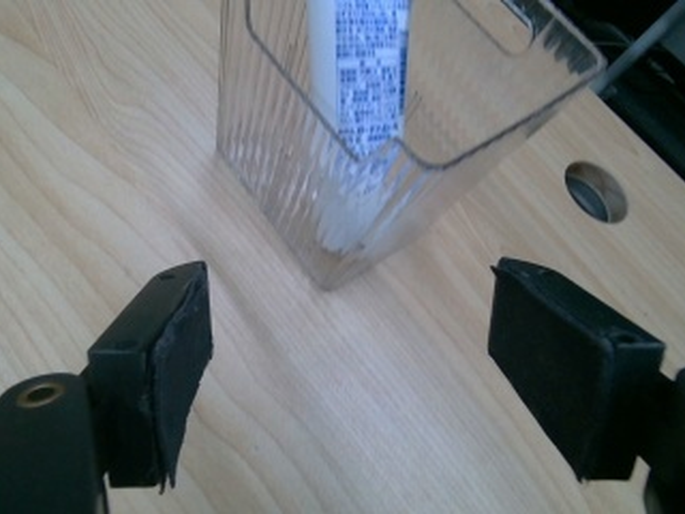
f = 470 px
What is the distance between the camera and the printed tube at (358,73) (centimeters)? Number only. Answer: 17.8
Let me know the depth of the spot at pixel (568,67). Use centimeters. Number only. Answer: 17.3
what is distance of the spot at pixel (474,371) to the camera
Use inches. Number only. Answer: 9.2
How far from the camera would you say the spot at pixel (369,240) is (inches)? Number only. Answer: 6.9
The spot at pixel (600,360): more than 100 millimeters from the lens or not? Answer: No.
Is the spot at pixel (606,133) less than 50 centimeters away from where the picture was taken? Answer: Yes.
